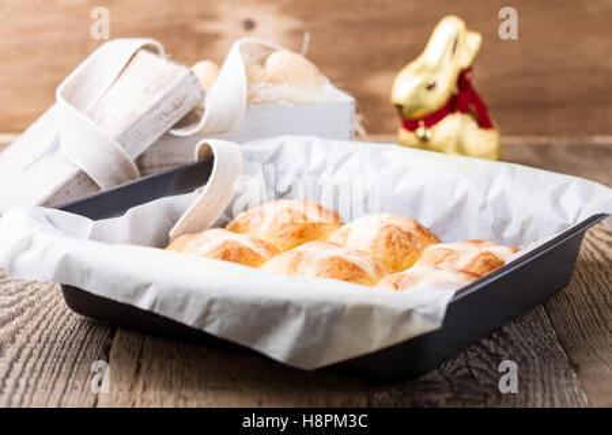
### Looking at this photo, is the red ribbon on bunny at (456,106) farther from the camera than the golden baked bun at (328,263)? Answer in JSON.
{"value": true}

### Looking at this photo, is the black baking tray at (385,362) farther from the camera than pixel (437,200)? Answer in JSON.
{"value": false}

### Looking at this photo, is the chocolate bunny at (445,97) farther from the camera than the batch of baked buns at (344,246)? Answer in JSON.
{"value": true}

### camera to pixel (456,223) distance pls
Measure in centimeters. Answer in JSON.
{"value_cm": 88.4}

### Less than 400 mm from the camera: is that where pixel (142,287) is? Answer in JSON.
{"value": false}

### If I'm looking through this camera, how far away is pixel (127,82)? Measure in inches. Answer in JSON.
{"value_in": 38.3}

